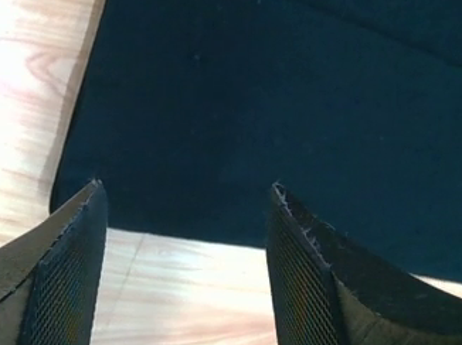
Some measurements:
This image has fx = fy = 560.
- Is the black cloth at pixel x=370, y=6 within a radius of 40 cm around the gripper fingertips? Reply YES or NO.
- YES
